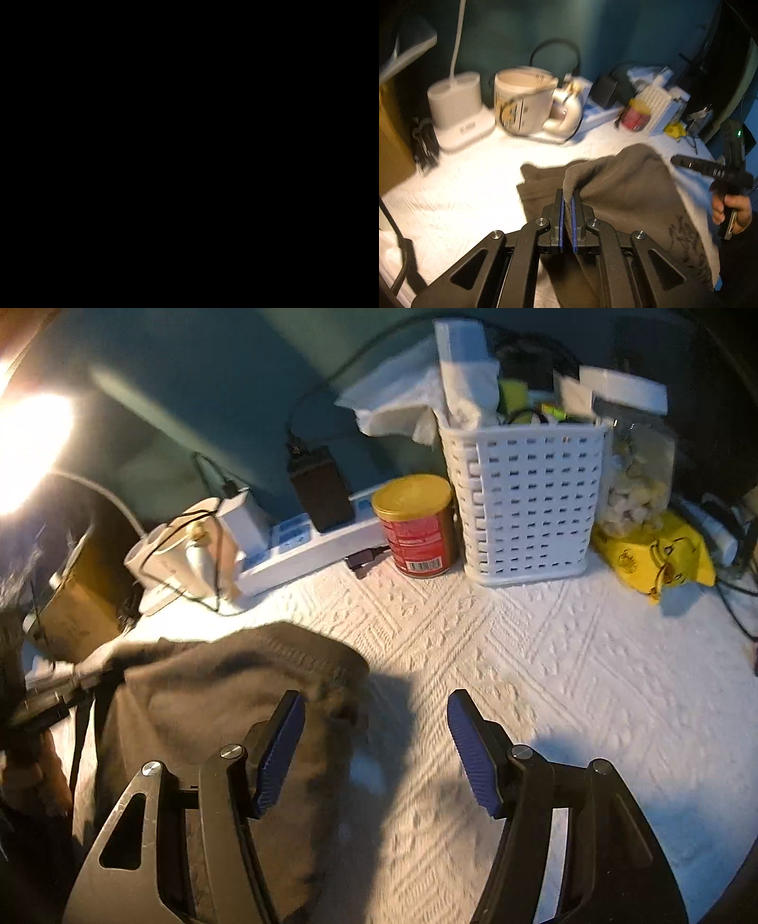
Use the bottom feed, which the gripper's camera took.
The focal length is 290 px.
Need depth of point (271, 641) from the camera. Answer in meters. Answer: 0.17m
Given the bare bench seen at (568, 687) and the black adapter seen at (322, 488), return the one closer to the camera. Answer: the bare bench
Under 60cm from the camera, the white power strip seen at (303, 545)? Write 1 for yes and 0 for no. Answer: 1
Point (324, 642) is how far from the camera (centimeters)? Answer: 16cm
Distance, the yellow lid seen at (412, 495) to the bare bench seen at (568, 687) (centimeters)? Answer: 16cm
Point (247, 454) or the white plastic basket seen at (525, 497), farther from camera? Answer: point (247, 454)
